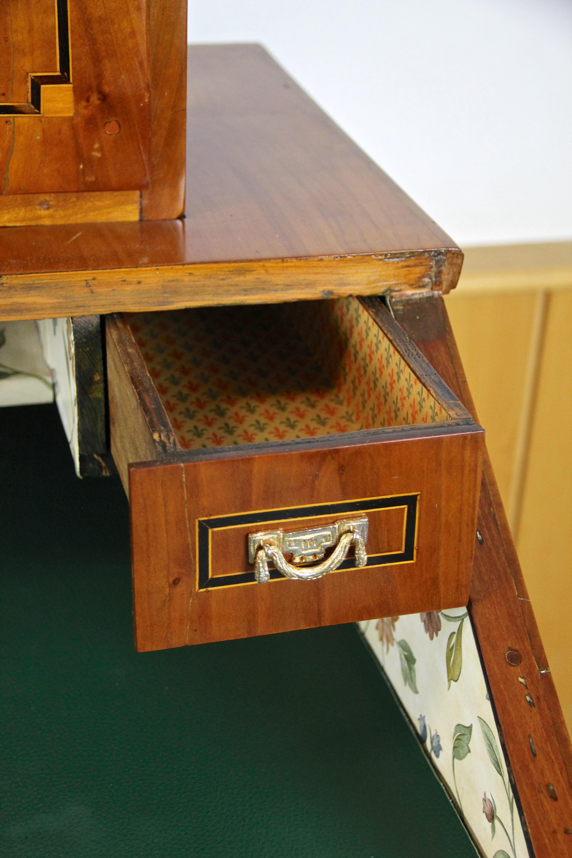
Length of the black and gold inlay border at (x=297, y=515) (longest side) in cm?
10.3

